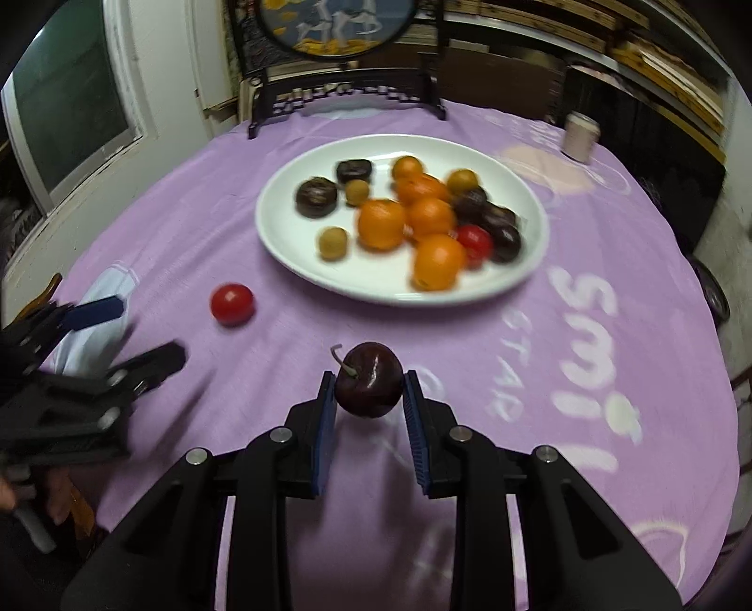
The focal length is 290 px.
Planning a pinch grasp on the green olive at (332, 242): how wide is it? Best guess: 2cm.
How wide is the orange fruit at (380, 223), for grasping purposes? Best guess: 3cm.
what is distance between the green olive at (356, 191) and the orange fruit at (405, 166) Roughly 5cm in a straight line.
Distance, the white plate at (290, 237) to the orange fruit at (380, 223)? Best guess: 8cm.
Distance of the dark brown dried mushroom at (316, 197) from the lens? The camera is 24cm from the dark brown dried mushroom at (316, 197).
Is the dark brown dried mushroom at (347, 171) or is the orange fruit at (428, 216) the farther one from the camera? That's the dark brown dried mushroom.
